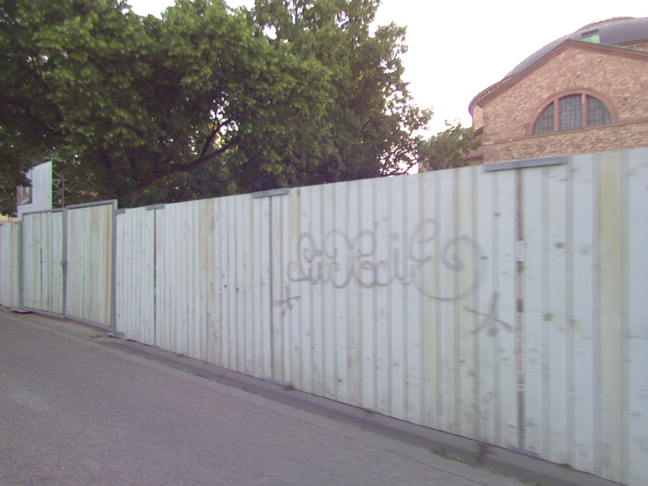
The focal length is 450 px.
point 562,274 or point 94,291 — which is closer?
point 562,274

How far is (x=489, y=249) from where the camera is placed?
3.26 metres

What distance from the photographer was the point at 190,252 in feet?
18.7

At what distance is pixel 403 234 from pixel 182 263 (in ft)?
10.8

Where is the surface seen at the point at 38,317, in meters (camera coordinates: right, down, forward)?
(-6.22, 1.58, 9.58)

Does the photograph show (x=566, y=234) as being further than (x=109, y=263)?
No

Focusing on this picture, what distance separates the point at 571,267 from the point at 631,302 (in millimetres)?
372

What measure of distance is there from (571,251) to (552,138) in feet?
148

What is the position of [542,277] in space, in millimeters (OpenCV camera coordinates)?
(1466, 227, 3032)

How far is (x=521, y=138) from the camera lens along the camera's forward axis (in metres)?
43.8

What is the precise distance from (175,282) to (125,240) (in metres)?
1.61

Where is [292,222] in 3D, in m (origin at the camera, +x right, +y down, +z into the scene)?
(-0.33, -0.20, 4.49)

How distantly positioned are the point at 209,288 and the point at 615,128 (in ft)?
145

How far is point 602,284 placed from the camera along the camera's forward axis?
2804 mm

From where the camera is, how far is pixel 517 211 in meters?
3.14

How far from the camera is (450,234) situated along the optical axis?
344 cm

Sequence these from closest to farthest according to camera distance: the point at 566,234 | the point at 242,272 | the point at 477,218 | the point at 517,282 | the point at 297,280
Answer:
the point at 566,234, the point at 517,282, the point at 477,218, the point at 297,280, the point at 242,272

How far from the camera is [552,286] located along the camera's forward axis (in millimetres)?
3001

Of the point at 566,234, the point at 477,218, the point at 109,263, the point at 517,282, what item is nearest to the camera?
the point at 566,234

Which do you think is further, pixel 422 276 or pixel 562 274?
pixel 422 276

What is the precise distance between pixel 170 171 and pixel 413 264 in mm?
12697

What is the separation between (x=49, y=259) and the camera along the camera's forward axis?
9059 millimetres

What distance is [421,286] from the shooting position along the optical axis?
357 centimetres
